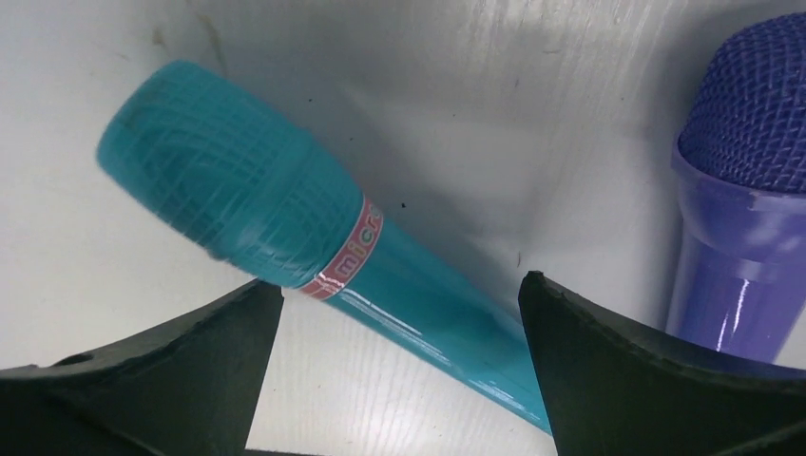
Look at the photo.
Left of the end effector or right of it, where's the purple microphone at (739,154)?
right
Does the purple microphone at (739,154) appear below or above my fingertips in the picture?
above
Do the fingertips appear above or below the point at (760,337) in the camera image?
above
